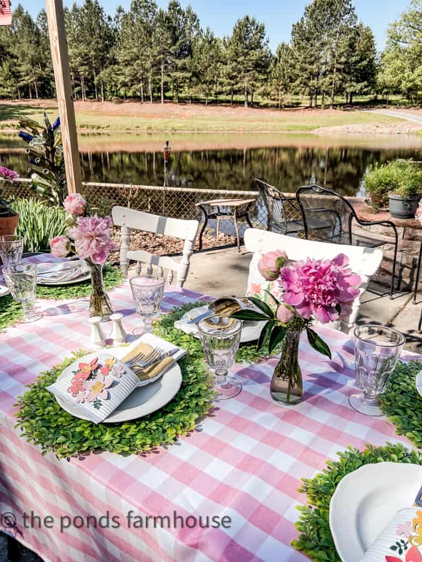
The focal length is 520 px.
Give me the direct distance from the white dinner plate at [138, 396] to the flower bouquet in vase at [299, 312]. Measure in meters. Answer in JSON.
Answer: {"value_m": 0.374}
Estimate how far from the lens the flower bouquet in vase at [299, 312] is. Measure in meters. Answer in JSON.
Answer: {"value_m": 0.947}
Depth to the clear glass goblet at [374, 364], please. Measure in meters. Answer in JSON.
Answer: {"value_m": 1.039}
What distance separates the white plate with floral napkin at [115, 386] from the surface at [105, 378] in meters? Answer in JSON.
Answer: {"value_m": 0.026}
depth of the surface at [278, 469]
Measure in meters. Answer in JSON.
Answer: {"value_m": 0.912}
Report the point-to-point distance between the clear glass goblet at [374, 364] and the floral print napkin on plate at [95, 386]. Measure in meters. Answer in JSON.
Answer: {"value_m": 0.558}
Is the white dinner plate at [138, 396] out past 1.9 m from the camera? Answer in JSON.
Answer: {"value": false}
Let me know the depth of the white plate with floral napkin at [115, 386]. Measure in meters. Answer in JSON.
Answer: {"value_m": 1.031}
